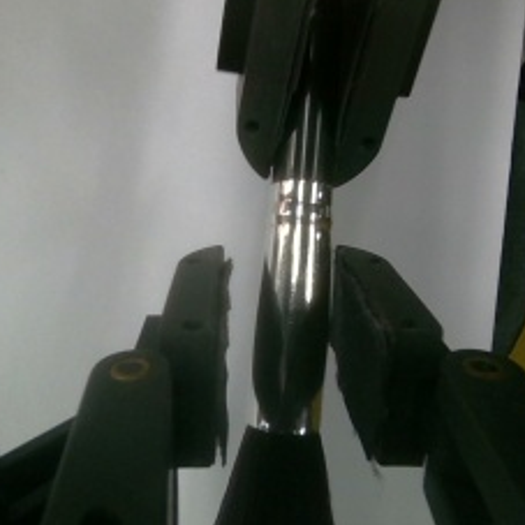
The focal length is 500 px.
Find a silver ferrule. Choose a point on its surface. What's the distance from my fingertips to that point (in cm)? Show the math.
Where the fingertips would meet: at (274, 290), depth ≈ 11.4 cm
Silver ferrule: at (294, 301), depth ≈ 8.6 cm
Forward = object depth − fingertip depth = 8.6 − 11.4 = -2.8 cm
Right of the fingertips ≈ 0.1 cm
Down from the fingertips ≈ 0.0 cm
Total distance = √(forward² + right² + down²) = √((-2.8)² + 0.1² + 0.0²) = 2.8 cm
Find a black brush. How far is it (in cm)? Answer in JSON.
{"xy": [276, 496], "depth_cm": 7.8}
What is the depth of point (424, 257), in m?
0.184
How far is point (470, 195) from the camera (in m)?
0.192
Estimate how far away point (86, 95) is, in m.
0.182
